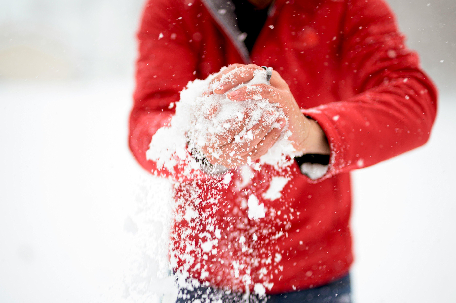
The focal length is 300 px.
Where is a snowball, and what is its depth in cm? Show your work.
Location: (218, 123)
Endpoints: (153, 137), (284, 113)
Apparent size = sqrt((284 - 153)^2 + (137 - 113)^2) = 133 px
Real size: about 19.7 cm
Depth = focal length * real size / apparent size = 300 * 19.7 / 133 = 44.4 cm
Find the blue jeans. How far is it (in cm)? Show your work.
Location: (296, 296)
Endpoints: (176, 300), (349, 292)
Apparent size = sqrt((349 - 176)^2 + (300 - 292)^2) = 173 px
Real size: about 33.4 cm
Depth = focal length * real size / apparent size = 300 * 33.4 / 173 = 57.9 cm
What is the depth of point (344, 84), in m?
0.579
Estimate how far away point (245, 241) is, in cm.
54.9
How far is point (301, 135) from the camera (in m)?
0.432
